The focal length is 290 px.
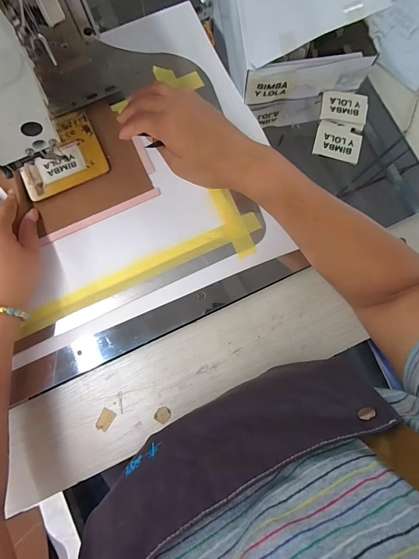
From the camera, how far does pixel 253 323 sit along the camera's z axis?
1.190 feet

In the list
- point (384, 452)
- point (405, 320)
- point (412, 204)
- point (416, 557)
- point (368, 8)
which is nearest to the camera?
point (416, 557)

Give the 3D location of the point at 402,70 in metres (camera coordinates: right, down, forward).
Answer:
(0.276, -0.299, 0.412)

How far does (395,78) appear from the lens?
1.320ft

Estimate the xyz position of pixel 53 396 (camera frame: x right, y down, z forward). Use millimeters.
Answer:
(-194, 146, 356)

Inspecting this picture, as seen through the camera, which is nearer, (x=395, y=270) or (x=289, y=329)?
(x=395, y=270)

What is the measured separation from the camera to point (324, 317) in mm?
364

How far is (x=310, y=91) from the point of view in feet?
1.23

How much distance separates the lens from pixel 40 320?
0.34m

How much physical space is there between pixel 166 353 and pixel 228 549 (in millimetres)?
207

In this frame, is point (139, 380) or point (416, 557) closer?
point (416, 557)

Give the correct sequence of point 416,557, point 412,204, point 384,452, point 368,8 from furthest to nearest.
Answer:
point 412,204, point 368,8, point 384,452, point 416,557

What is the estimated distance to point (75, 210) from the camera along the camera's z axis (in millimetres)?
366

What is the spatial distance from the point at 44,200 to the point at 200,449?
33.9 cm

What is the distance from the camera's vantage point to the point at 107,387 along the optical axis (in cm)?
35.5

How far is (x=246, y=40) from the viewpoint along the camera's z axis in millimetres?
337

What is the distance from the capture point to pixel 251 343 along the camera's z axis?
0.36m

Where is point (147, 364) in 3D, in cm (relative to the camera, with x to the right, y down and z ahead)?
(-7.7, 10.6, 35.9)

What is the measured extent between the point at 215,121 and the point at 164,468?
1.039 feet

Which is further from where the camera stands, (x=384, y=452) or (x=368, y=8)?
(x=368, y=8)

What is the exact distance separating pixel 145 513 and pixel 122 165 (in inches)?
14.35

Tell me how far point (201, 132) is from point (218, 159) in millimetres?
29

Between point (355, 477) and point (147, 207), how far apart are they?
0.33m
